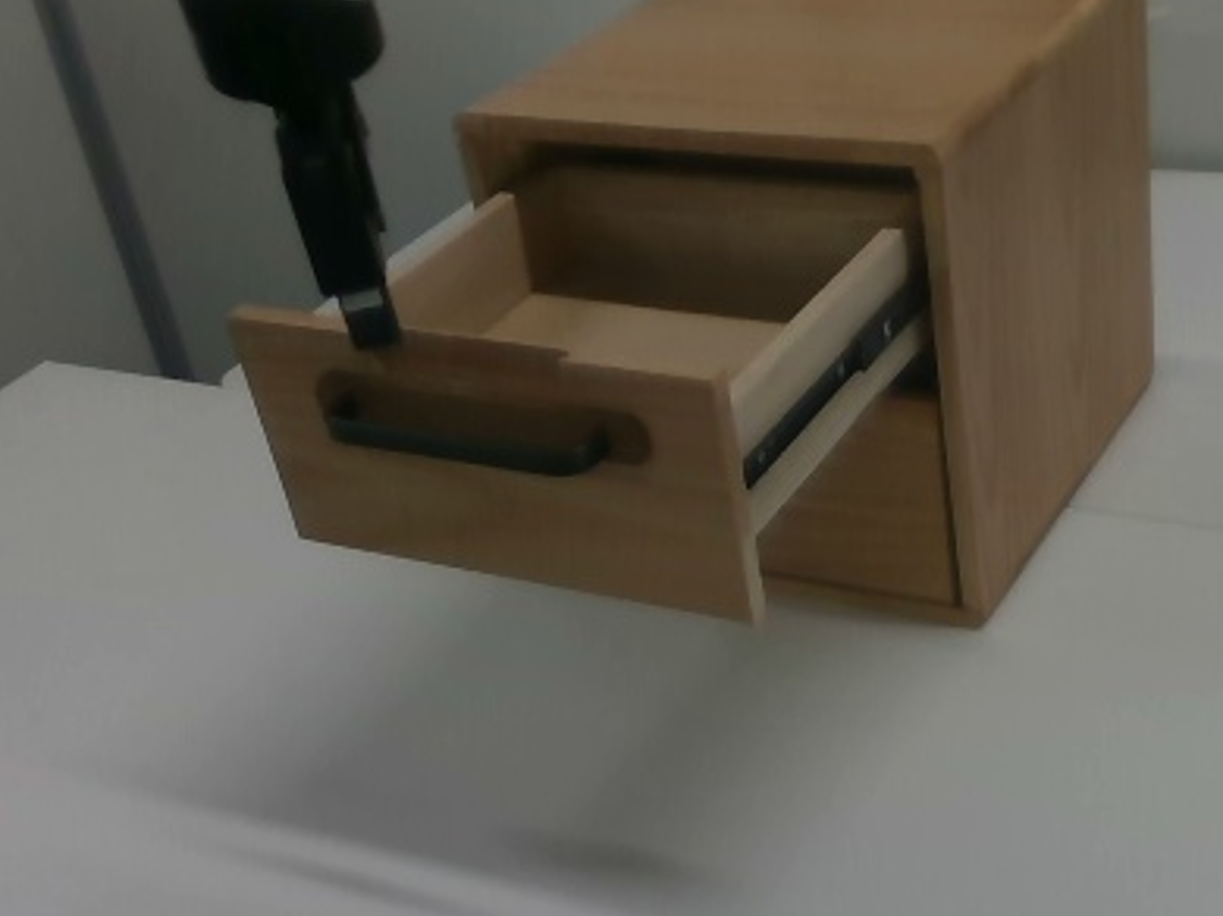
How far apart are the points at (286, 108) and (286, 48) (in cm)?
2.6
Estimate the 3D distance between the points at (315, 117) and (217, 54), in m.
0.04
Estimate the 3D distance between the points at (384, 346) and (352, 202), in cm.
8.9
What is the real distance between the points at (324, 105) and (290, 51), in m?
0.03
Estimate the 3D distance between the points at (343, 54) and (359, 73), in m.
0.01
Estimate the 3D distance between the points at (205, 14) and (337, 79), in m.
0.06
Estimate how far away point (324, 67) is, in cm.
75.9
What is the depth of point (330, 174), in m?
0.76
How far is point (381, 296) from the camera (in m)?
0.82
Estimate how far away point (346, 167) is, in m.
0.76
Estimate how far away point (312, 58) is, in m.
0.76
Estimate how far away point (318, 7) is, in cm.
74.5
